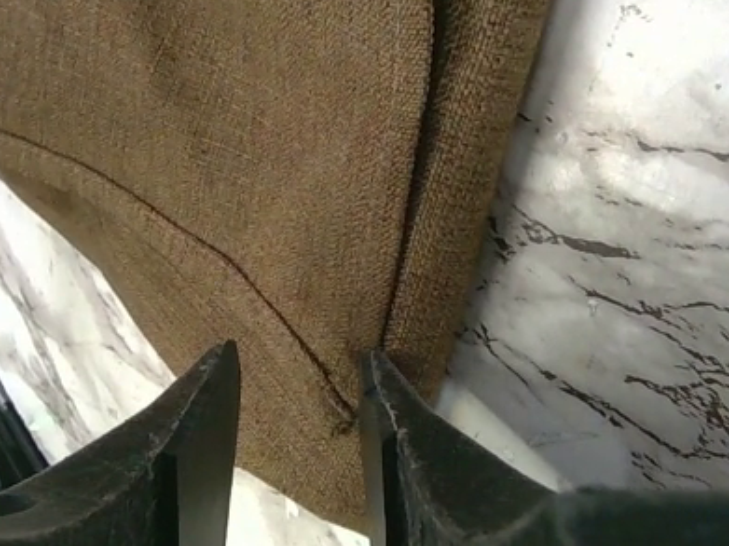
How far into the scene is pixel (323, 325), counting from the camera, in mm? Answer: Around 162 millimeters.
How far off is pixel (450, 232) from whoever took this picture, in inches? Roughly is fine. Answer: Depth: 5 inches.
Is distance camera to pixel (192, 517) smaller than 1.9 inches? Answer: No.
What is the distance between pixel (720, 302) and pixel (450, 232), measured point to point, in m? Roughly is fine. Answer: Best guess: 0.05 meters.
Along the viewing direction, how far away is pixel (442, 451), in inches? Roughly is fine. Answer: 4 inches.
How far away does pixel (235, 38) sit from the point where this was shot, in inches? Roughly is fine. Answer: Close to 6 inches.
